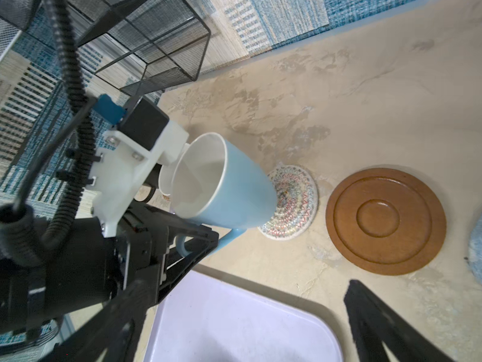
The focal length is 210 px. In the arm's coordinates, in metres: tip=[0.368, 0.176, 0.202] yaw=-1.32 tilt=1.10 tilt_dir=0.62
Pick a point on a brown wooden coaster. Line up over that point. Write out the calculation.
Brown wooden coaster: at (385, 220)
Going straight down, the gripper lands at: (339, 296)
Error right in the image ~ 0.065 m
Error up in the image ~ 0.067 m
Image right, in the arm's axes = (cos(yaw), sin(yaw)) = (cos(-1.32), sin(-1.32)) = (0.248, -0.969)
Image up, in the arm's axes = (-sin(yaw), cos(yaw)) = (0.969, 0.248)
Move = error right * image right + error up * image up = 0.065 * (0.248, -0.969) + 0.067 * (0.969, 0.248) = (0.081, -0.046) m
New position = tip + move = (0.368, 0.176) + (0.081, -0.046) = (0.449, 0.130) m
Distance to move = sqrt(0.081**2 + (-0.046)**2) = 0.093 m
Lined up before the move (within 0.02 m)? 0.093 >= 0.02, so no
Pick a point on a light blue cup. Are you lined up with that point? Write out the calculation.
Light blue cup: at (220, 184)
Going straight down, the gripper lands at: (339, 296)
Error right in the image ~ -0.043 m
Error up in the image ~ 0.078 m
Image right, in the arm's axes = (cos(yaw), sin(yaw)) = (cos(-1.32), sin(-1.32)) = (0.248, -0.969)
Image up, in the arm's axes = (-sin(yaw), cos(yaw)) = (0.969, 0.248)
Move = error right * image right + error up * image up = -0.043 * (0.248, -0.969) + 0.078 * (0.969, 0.248) = (0.065, 0.061) m
New position = tip + move = (0.368, 0.176) + (0.065, 0.061) = (0.433, 0.237) m
Distance to move = sqrt(0.065**2 + 0.061**2) = 0.089 m
Lined up (within 0.02 m)? 0.089 >= 0.02, so no
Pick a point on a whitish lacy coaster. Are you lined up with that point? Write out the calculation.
Whitish lacy coaster: at (292, 206)
Going straight down, the gripper lands at: (339, 296)
Error right in the image ~ -0.038 m
Error up in the image ~ 0.106 m
Image right, in the arm's axes = (cos(yaw), sin(yaw)) = (cos(-1.32), sin(-1.32)) = (0.248, -0.969)
Image up, in the arm's axes = (-sin(yaw), cos(yaw)) = (0.969, 0.248)
Move = error right * image right + error up * image up = -0.038 * (0.248, -0.969) + 0.106 * (0.969, 0.248) = (0.093, 0.063) m
New position = tip + move = (0.368, 0.176) + (0.093, 0.063) = (0.461, 0.239) m
Distance to move = sqrt(0.093**2 + 0.063**2) = 0.112 m
Lined up (within 0.02 m)? 0.112 >= 0.02, so no
